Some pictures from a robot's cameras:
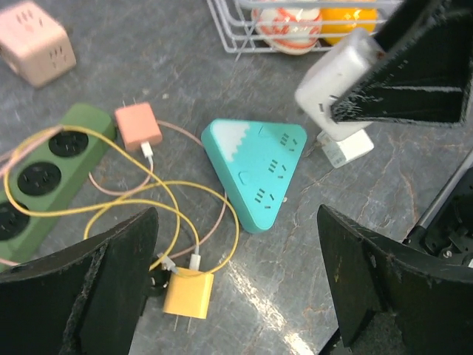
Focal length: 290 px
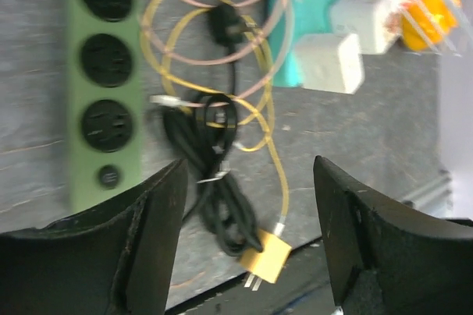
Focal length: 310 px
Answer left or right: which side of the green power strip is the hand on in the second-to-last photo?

Right.

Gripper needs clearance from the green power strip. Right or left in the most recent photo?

Right.

